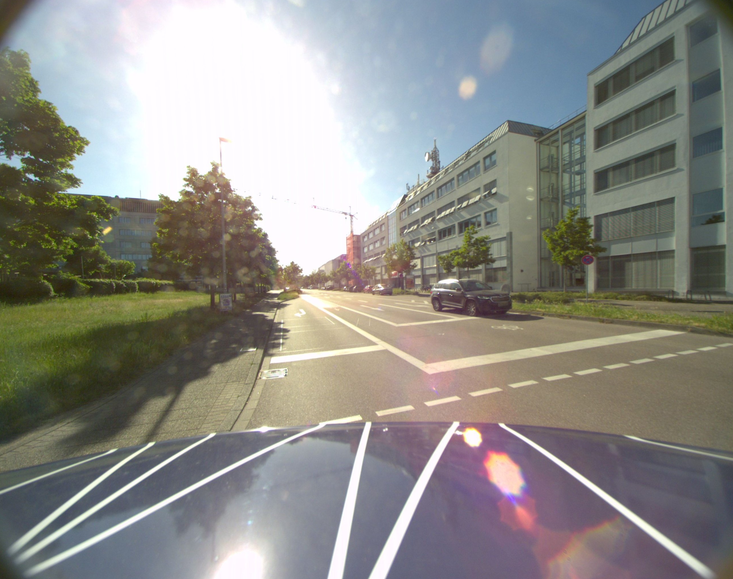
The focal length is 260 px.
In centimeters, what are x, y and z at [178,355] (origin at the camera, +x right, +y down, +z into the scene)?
(-469, 166, 651)

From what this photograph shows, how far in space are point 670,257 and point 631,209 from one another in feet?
13.9

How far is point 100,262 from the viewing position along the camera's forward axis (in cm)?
3333

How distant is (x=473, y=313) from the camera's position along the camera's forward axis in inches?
441

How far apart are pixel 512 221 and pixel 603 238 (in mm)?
9730

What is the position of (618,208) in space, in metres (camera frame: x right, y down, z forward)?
(19.54, -6.28, 19.94)

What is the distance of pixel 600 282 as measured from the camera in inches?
843

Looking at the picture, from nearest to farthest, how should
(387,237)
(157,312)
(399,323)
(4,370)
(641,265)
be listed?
(4,370) < (399,323) < (157,312) < (641,265) < (387,237)

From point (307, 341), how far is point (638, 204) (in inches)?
1001

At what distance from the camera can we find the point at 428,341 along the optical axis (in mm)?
7613

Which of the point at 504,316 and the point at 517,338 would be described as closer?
the point at 517,338

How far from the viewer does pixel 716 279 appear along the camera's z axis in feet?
51.4

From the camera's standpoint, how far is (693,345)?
6.08 metres

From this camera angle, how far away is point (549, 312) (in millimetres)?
10602

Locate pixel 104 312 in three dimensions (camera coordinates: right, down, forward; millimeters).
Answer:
(-16077, 1413, 16062)

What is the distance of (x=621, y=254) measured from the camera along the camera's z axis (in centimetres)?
1993

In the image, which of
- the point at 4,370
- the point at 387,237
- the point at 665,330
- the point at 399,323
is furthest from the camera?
the point at 387,237

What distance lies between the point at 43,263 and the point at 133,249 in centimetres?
6678

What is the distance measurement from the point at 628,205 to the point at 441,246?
80.7 ft

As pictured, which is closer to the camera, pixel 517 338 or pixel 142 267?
pixel 517 338

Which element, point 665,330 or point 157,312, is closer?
point 665,330

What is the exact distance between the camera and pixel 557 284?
31856mm

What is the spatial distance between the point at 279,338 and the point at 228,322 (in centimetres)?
461
